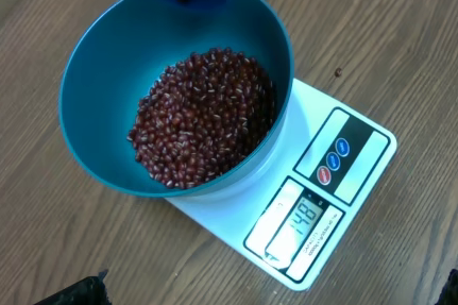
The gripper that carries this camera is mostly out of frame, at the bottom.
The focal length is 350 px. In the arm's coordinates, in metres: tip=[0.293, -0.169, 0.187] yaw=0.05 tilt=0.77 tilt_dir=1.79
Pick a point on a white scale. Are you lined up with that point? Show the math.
White scale: at (346, 158)
Spot straight below the gripper: (316, 289)
Gap right in the picture ≈ 0.028 m
Gap up in the picture ≈ 0.103 m
Picture right, in the arm's axes = (cos(yaw), sin(yaw)) = (cos(0.05), sin(0.05)) = (0.999, 0.050)
Picture up, in the arm's axes = (-sin(yaw), cos(yaw)) = (-0.050, 0.999)
Move = gap right × picture right + gap up × picture up = 0.028 × (0.999, 0.050) + 0.103 × (-0.050, 0.999) = (0.023, 0.104) m
Goal = tip + move = (0.293, -0.169) + (0.023, 0.104) = (0.316, -0.065) m
Length of the move = √(0.023² + 0.104²) = 0.107 m
Lined up (within 0.02 m)? 0.107 ≥ 0.02, so no
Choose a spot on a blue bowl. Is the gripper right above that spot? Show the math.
Blue bowl: at (97, 142)
Spot straight below the gripper: (316, 289)
Gap right in the picture ≈ -0.154 m
Gap up in the picture ≈ 0.101 m
Picture right, in the arm's axes = (cos(yaw), sin(yaw)) = (cos(0.05), sin(0.05)) = (0.999, 0.050)
Picture up, in the arm's axes = (-sin(yaw), cos(yaw)) = (-0.050, 0.999)
Move = gap right × picture right + gap up × picture up = -0.154 × (0.999, 0.050) + 0.101 × (-0.050, 0.999) = (-0.159, 0.093) m
Goal = tip + move = (0.293, -0.169) + (-0.159, 0.093) = (0.134, -0.076) m
Length of the move = √((-0.159)² + 0.093²) = 0.184 m
Lined up (within 0.02 m)? 0.184 ≥ 0.02, so no
